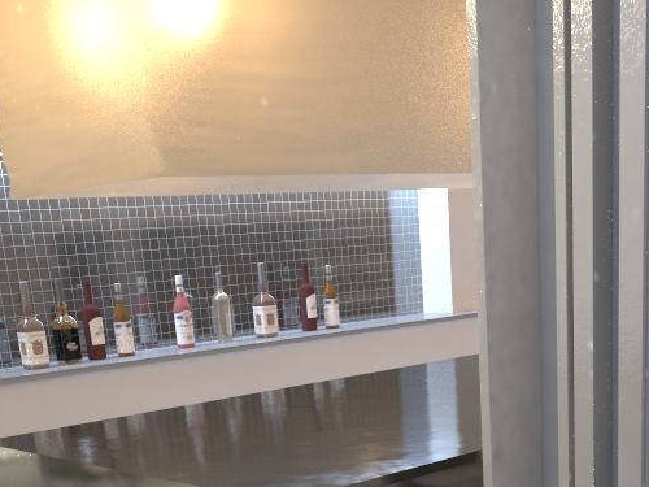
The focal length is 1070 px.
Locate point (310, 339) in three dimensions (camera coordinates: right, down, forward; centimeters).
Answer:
(-4, 25, 291)

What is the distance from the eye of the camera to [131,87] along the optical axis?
156cm

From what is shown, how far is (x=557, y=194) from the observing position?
822mm

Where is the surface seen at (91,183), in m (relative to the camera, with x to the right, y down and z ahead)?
(-0.33, -0.07, 1.67)

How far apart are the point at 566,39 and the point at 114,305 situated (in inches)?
82.9

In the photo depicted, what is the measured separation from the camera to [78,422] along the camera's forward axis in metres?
2.46

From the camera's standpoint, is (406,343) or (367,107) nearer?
(367,107)

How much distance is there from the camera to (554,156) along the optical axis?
823 millimetres

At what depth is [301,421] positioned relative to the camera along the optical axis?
179cm

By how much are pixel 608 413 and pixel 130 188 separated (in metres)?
1.35

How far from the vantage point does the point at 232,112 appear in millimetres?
1630

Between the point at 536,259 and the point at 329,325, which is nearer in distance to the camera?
the point at 536,259

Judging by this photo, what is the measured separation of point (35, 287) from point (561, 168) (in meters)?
2.03

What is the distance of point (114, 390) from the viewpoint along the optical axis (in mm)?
2530

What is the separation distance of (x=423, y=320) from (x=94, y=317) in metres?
1.00

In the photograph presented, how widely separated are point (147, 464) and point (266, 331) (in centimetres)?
144

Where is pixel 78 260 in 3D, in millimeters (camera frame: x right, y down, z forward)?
(-591, 52, 2733)

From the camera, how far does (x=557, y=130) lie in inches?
32.3

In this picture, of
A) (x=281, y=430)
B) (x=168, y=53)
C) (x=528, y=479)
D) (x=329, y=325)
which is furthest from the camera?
(x=329, y=325)

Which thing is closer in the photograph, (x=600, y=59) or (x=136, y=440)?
(x=600, y=59)

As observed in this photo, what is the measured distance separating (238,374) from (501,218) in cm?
193

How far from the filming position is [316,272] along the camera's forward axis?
10.6 feet

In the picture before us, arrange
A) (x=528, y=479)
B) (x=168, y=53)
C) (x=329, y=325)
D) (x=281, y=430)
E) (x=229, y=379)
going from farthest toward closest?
1. (x=329, y=325)
2. (x=229, y=379)
3. (x=281, y=430)
4. (x=168, y=53)
5. (x=528, y=479)
